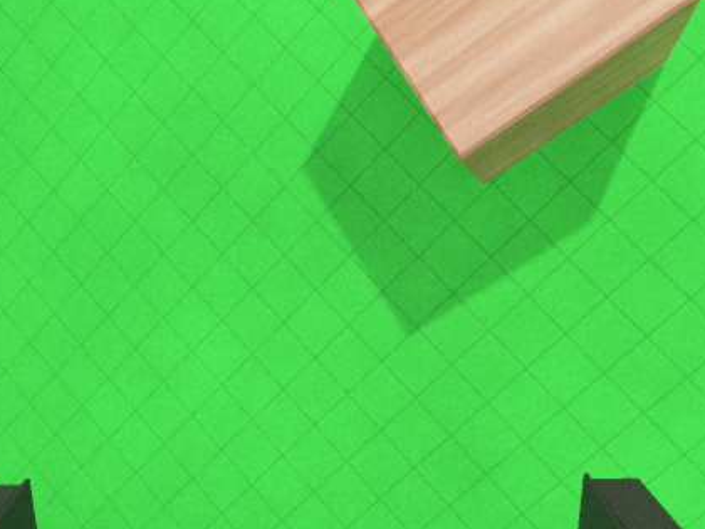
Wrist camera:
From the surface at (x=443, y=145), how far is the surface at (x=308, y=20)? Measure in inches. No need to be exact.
around 2 in
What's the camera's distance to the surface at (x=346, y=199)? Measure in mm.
around 178 mm
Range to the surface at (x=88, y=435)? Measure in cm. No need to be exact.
around 20 cm
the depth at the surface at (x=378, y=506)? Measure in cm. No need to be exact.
around 18 cm
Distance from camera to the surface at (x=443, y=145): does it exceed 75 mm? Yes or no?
yes
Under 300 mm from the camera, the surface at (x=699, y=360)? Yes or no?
yes
